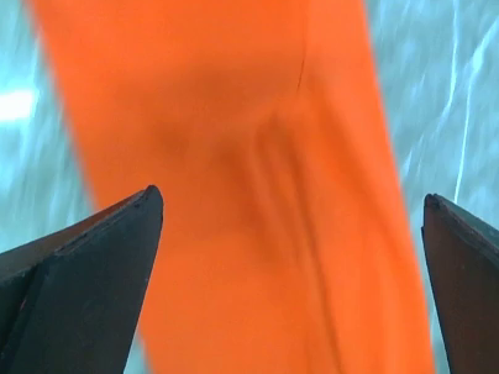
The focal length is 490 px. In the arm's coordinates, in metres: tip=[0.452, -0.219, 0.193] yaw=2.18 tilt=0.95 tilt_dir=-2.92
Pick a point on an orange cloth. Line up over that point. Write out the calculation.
Orange cloth: at (225, 93)
Going straight down, the gripper lands at: (171, 163)
Offset right in the picture ≈ 0.033 m
Offset up in the picture ≈ 0.046 m
Picture right, in the arm's axes = (cos(yaw), sin(yaw)) = (cos(2.18), sin(2.18)) = (-0.572, 0.820)
Picture up, in the arm's axes = (-sin(yaw), cos(yaw)) = (-0.820, -0.572)
Move = offset right · picture right + offset up · picture up = 0.033 · (-0.572, 0.820) + 0.046 · (-0.820, -0.572) = (-0.057, 0.001) m
Goal = tip + move = (0.452, -0.219) + (-0.057, 0.001) = (0.395, -0.218) m
Distance to move = √((-0.057)² + 0.001²) = 0.057 m
Already lined up (within 0.02 m)? 0.057 ≥ 0.02, so no
